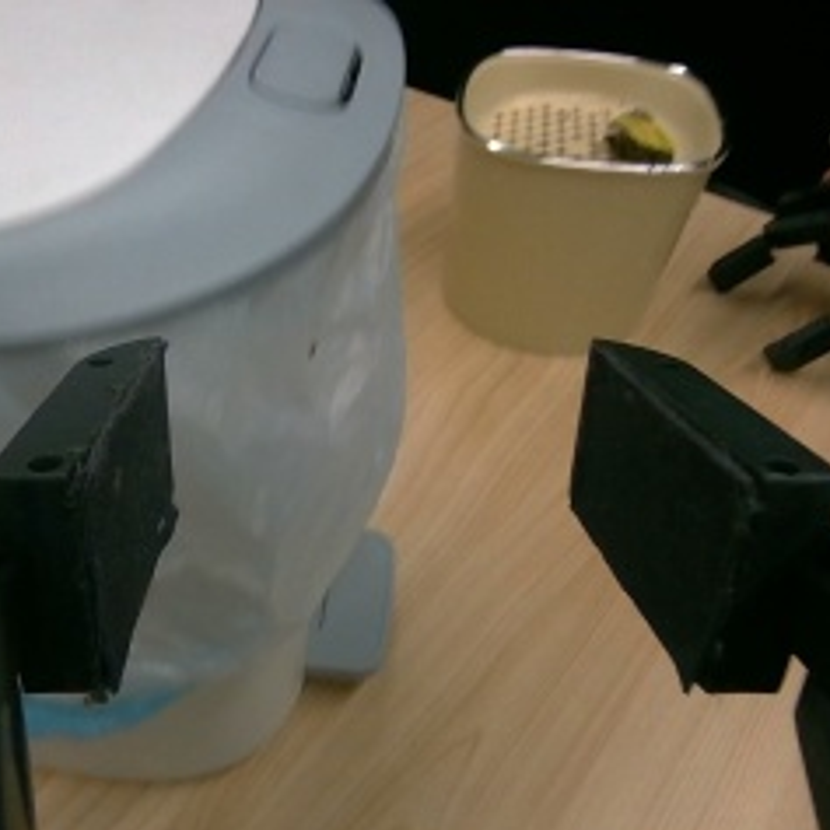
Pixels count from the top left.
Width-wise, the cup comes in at 0.121 m.
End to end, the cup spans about 0.185 m.
